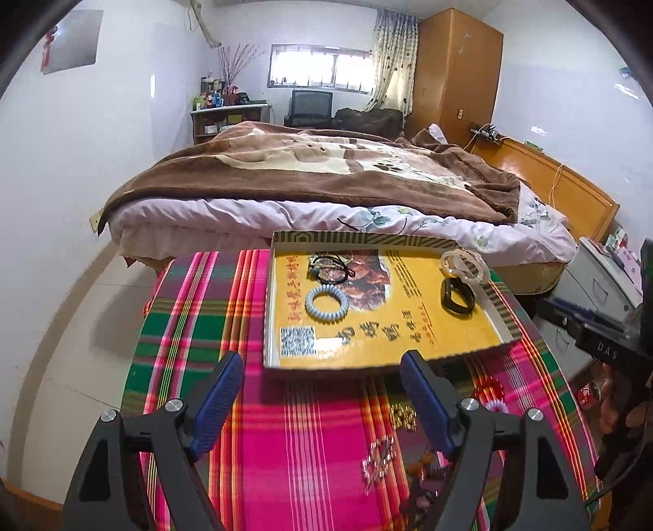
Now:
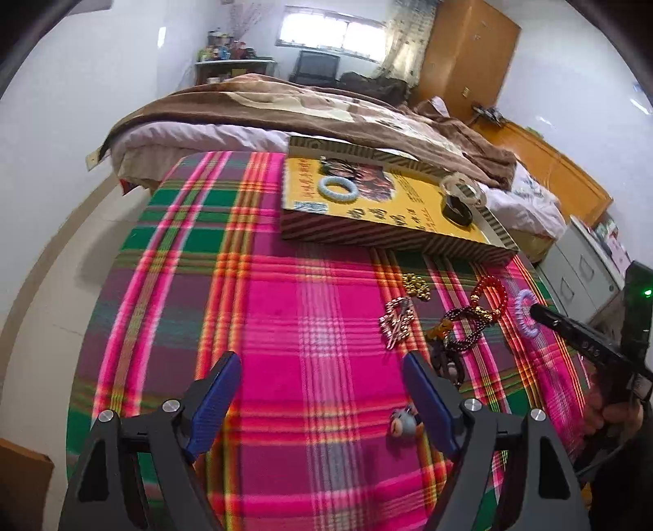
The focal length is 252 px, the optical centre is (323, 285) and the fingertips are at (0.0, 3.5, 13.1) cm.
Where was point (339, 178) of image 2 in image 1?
[328, 286]
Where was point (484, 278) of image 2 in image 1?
[481, 382]
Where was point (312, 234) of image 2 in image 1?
[298, 377]
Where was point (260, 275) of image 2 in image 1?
[251, 425]
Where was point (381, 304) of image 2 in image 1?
[365, 445]
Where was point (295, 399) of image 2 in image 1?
out of view
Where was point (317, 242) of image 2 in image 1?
[305, 380]
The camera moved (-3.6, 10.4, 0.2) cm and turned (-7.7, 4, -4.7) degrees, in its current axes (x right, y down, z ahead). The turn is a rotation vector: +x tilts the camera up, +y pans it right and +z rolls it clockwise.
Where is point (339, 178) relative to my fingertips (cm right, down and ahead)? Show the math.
Same point in image 1: (328, 286)
Lens distortion: too large to triangulate
Depth by eye ≈ 31.8 cm
Right of the camera ≈ 2.2 cm
Down from the camera ≈ -14.6 cm
From the fingertips = (right, down, depth) - fingertips = (2.2, -14.6, 31.8) - (0.0, 3.5, 13.1) = (2.2, -18.1, 18.7) cm
If I closed now, would that point be between the fingertips? no
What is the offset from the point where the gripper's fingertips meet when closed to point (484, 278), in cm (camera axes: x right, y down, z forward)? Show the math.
Same point in image 1: (481, 382)
Lens distortion: too large to triangulate
Depth by eye ≈ 25.7 cm
Right of the camera ≈ 19.2 cm
Down from the camera ≈ -0.8 cm
From the fingertips = (right, down, depth) - fingertips = (19.2, -0.8, 25.7) - (0.0, 3.5, 13.1) = (19.2, -4.3, 12.6) cm
If I closed now, would that point be between the fingertips? no
